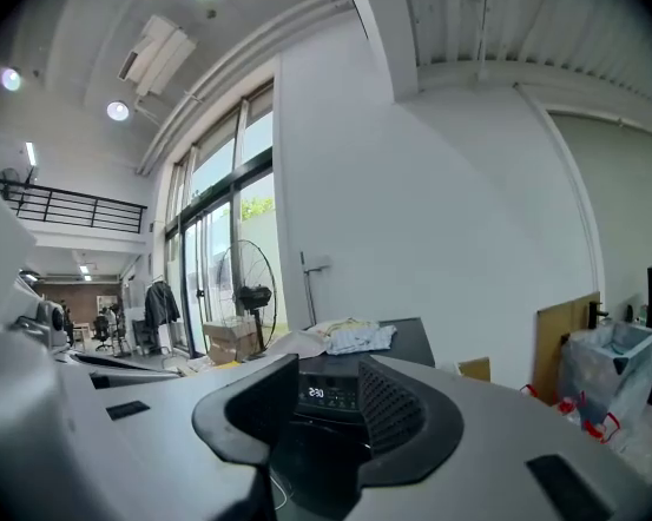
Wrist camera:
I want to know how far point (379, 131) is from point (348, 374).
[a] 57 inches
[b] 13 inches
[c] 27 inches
a

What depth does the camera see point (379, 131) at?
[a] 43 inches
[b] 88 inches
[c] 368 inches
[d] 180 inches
a

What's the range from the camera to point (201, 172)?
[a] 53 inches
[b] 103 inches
b

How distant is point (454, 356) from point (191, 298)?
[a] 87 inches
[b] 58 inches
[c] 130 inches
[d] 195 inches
c

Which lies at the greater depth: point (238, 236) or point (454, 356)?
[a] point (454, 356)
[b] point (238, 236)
b

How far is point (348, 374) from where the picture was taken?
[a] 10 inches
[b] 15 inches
b

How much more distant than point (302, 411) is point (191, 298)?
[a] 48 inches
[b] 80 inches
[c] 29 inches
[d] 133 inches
b

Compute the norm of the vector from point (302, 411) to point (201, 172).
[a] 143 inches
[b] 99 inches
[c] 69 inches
a

